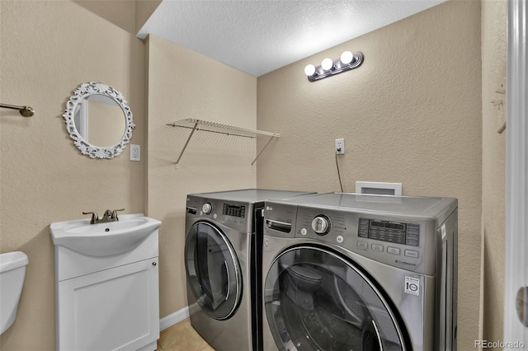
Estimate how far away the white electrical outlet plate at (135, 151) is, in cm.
181.0
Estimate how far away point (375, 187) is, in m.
1.708
